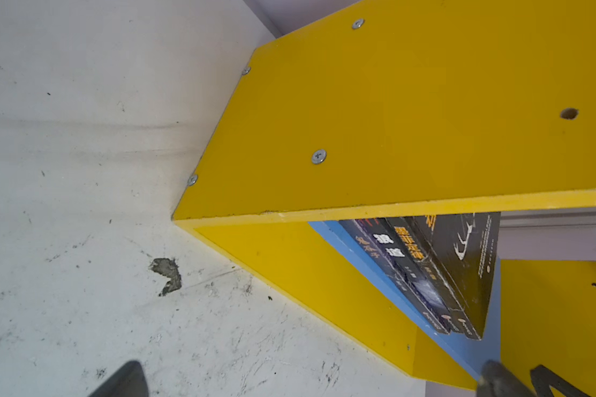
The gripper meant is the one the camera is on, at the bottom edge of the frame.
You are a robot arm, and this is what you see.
Input: How far does the hand need to go straight ahead to be even with the book near (x=370, y=233)? Tell me briefly.
Output: Close to 133 mm.
Input: Looking at the gripper, is the book near (x=370, y=233) off to its left or its right? Tell me briefly.
Output: Confirmed: right.
Input: Give the lateral move that would center the gripper on the blue board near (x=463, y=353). Tell me briefly.
Output: 173 mm right, more or less.
Input: 140 mm forward along the gripper axis — would that still leave it short of the blue board? Write 1 for yes and 0 for no.
Output: 1
